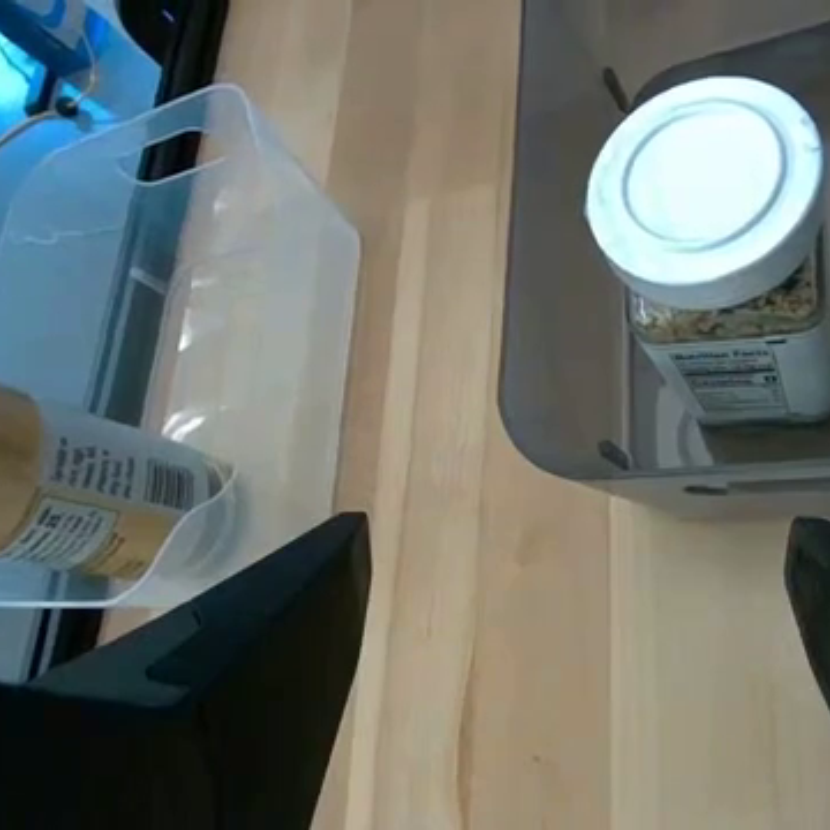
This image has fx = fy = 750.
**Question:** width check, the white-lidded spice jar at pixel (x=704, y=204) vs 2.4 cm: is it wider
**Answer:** yes

